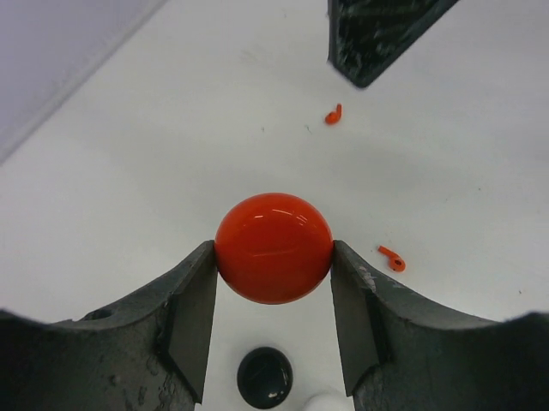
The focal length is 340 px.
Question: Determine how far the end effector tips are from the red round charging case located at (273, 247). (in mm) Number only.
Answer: 21

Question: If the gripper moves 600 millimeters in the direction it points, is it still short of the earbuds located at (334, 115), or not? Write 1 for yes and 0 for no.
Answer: 0

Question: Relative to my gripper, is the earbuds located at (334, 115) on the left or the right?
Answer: right

